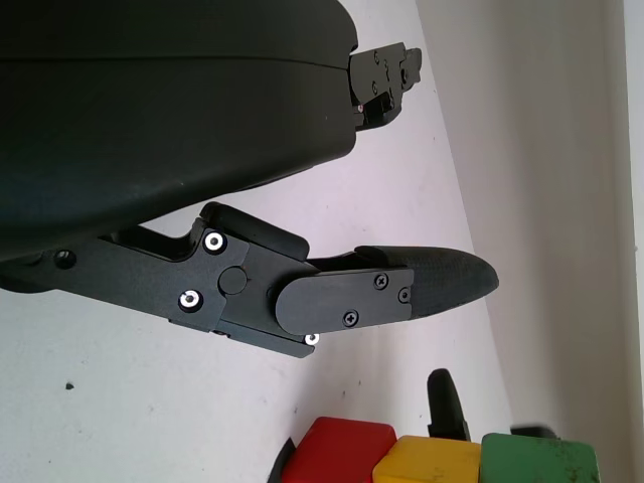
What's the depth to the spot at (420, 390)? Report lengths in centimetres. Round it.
35
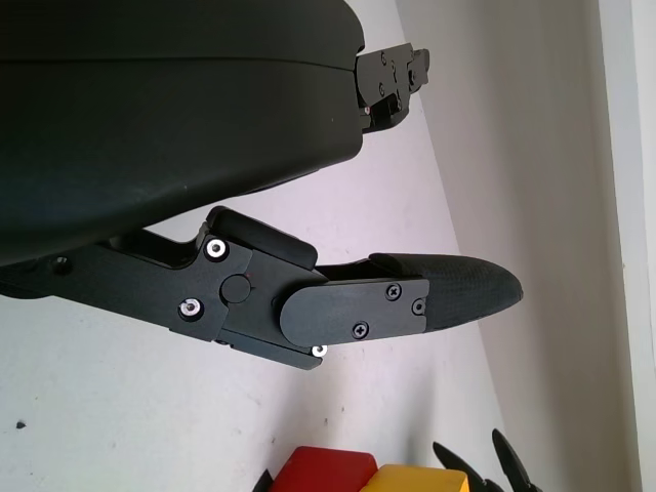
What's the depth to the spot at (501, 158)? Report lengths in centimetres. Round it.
47
